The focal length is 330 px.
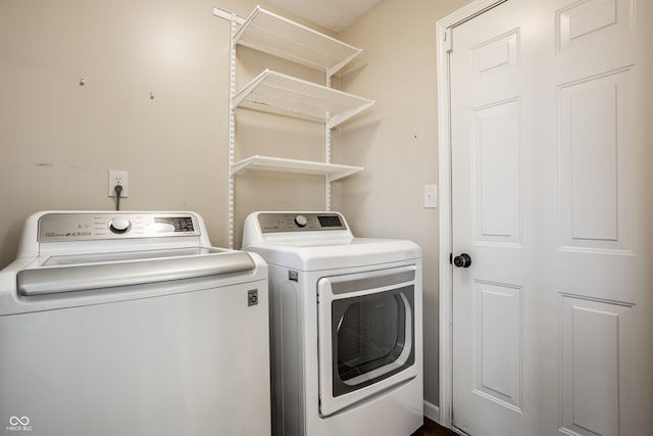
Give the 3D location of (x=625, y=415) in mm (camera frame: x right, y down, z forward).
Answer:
(1035, 681, 1137)

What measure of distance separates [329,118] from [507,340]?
5.57 ft

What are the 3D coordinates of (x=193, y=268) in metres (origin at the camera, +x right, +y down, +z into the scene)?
(-0.41, 0.15, 1.01)

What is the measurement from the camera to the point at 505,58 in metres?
1.46

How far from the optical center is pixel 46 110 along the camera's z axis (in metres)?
1.41

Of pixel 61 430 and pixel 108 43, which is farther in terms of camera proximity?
pixel 108 43

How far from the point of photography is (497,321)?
149cm

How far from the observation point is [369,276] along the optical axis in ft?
4.48

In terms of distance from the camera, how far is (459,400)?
5.35 feet

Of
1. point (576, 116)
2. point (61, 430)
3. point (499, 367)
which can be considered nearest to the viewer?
point (61, 430)

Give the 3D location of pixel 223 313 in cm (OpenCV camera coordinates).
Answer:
(-33, 31, 106)

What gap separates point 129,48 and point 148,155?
515 mm

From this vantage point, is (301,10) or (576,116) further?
(301,10)

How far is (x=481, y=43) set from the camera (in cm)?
154

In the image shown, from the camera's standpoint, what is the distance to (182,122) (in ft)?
5.69

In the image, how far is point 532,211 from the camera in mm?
1368

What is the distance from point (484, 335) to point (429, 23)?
162cm

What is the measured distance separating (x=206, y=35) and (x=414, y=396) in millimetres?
2152

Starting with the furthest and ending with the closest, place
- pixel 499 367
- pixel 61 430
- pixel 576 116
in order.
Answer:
pixel 499 367
pixel 576 116
pixel 61 430

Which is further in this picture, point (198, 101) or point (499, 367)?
point (198, 101)

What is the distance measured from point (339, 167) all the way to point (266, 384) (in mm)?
1254

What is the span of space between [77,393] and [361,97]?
194cm

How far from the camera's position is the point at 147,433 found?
92 cm
